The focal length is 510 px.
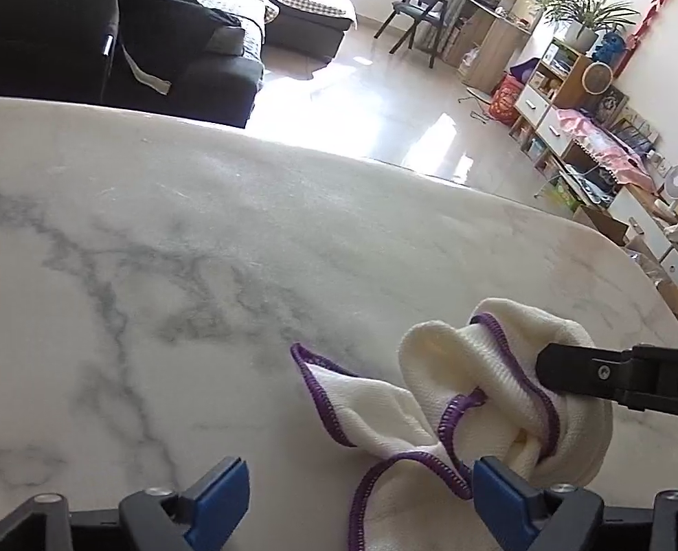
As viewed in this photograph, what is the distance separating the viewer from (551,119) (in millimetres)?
2977

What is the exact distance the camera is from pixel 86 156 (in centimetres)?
30.2

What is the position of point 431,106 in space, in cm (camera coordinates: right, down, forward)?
(60.9, -116.3, 330.4)

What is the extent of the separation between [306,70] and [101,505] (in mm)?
3061

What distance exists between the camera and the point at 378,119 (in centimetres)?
272.1

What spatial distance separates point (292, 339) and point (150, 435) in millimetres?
88

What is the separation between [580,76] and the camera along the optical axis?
285.0cm

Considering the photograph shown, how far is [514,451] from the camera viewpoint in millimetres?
176

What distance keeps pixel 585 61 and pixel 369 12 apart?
227.8cm

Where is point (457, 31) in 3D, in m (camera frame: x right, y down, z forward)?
(1.089, -2.368, 4.414)

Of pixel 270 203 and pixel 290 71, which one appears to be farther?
pixel 290 71

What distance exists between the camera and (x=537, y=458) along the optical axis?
0.571ft

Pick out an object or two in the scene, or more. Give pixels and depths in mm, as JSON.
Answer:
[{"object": "worktop", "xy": [101, 284], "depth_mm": 230}]

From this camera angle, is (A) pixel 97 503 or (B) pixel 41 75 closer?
(A) pixel 97 503

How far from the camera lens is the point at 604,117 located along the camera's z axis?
2.864 meters

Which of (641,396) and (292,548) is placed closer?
(641,396)

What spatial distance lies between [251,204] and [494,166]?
2784 millimetres

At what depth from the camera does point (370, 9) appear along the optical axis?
436.3 cm
